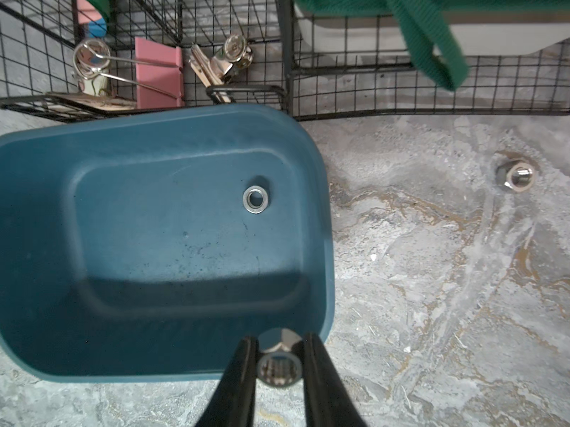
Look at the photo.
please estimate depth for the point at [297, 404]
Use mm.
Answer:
about 234 mm
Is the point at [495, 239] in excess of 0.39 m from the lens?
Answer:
no
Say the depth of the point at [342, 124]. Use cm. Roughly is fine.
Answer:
about 20 cm
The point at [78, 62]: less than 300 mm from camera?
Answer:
yes
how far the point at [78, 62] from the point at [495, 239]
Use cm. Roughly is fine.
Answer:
about 36 cm
